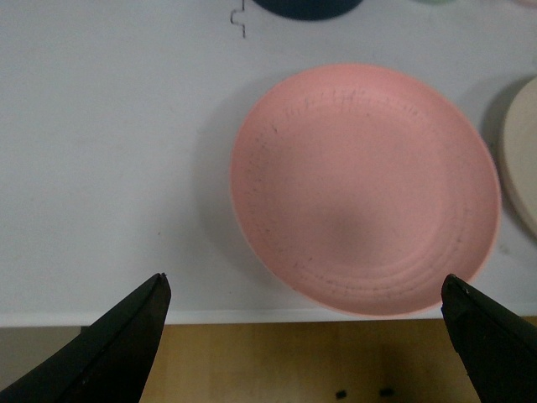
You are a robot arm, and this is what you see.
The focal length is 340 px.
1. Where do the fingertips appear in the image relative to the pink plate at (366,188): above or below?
below
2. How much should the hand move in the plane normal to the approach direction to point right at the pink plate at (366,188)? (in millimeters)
79 millimeters right; 66 millimeters down
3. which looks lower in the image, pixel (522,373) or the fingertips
pixel (522,373)
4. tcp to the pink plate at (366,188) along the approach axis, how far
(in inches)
7.4 inches
